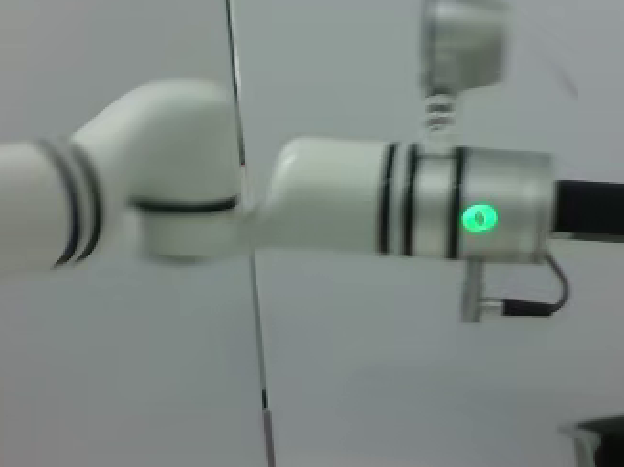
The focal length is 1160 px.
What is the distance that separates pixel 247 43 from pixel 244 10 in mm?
22

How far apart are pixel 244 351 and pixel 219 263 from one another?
6.2 cm

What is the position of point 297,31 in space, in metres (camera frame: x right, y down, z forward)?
(-0.010, -0.140, 0.801)

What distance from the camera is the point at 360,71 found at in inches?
31.76

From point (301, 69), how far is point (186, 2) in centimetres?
9.0

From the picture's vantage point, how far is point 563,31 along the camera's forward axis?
0.82 m

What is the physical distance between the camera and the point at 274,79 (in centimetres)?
79.9

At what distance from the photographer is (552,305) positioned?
2.671 ft

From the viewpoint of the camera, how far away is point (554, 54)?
82.0cm

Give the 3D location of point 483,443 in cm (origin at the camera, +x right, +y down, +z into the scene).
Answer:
(11.9, 14.6, 80.4)

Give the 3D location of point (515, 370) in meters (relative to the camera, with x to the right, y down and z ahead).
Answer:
(0.143, 0.096, 0.811)

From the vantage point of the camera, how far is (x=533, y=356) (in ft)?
2.67

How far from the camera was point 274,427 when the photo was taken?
2.587 feet

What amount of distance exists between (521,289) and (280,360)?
178 millimetres

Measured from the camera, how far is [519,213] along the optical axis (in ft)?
1.76

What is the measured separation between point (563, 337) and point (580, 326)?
1.5 cm

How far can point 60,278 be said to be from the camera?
77.6cm

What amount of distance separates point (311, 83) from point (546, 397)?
10.83 inches
